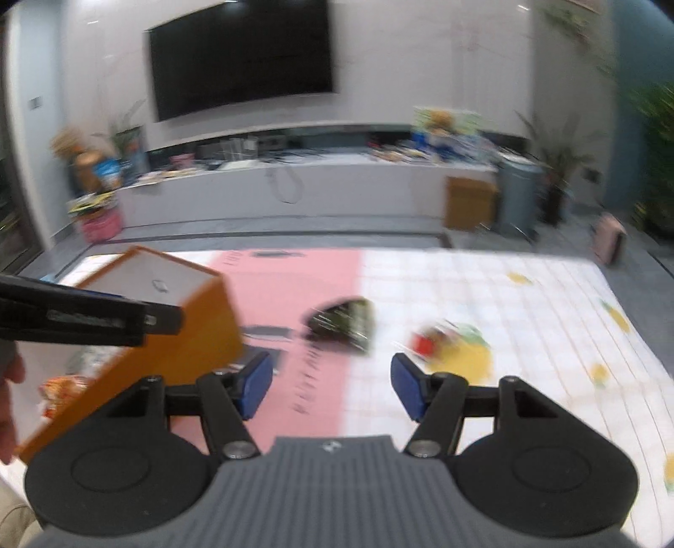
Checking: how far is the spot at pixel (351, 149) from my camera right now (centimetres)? It's roughly 181.8 centimetres from the lens.
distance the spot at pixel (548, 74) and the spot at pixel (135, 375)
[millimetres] The distance is about 2275 millimetres.
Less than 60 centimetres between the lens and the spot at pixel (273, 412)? yes
